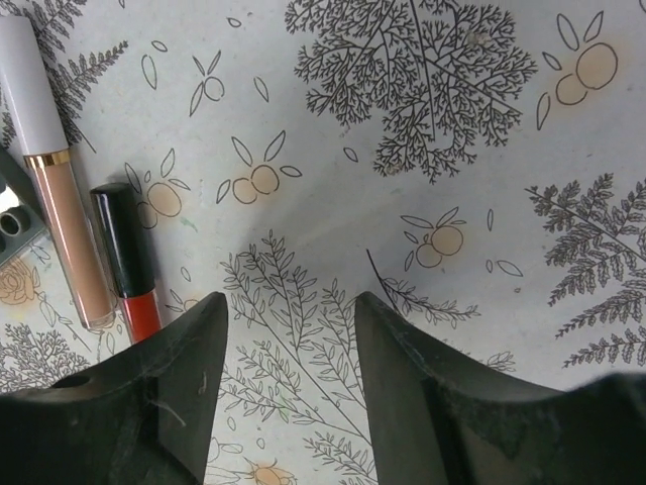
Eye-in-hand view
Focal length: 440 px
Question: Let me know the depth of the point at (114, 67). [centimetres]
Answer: 13.1

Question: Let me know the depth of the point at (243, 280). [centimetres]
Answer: 15.5

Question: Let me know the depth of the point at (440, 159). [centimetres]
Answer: 13.2

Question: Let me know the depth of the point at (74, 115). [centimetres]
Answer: 13.9

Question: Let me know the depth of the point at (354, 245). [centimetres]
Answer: 14.6

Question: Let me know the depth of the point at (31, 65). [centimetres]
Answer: 12.8

